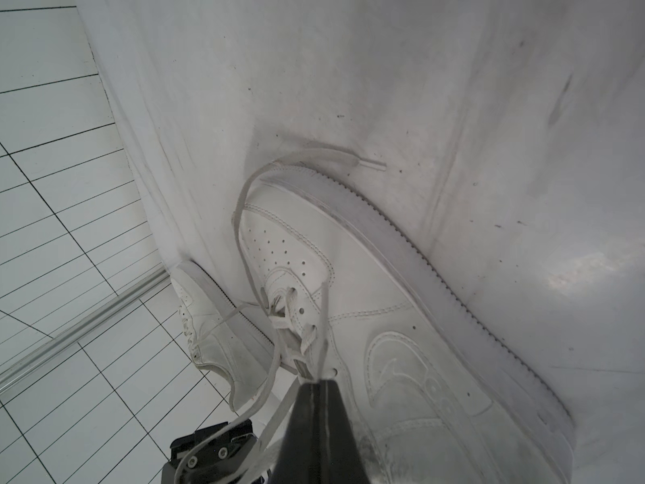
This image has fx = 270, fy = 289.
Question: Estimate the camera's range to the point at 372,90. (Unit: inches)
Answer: 5.6 inches

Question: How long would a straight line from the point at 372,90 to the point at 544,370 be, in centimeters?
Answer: 18.5 centimeters

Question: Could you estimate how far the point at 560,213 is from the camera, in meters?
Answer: 0.120 meters

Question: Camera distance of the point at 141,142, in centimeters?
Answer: 38.4 centimeters

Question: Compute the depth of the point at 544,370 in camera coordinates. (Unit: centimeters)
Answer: 16.7 centimeters

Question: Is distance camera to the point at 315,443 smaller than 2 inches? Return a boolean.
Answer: false

